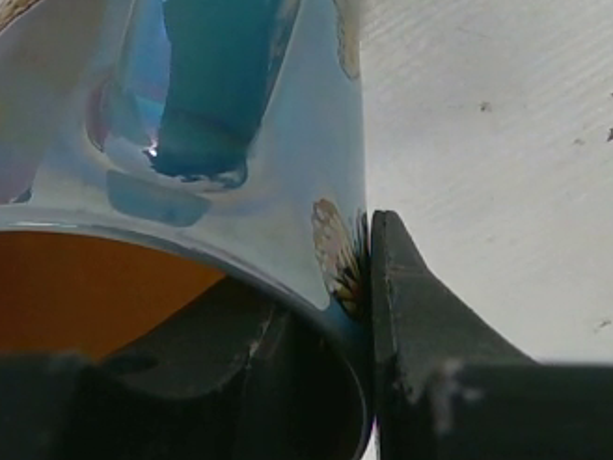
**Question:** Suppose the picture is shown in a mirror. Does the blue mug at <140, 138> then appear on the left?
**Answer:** No.

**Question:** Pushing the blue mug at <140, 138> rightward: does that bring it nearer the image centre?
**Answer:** Yes.

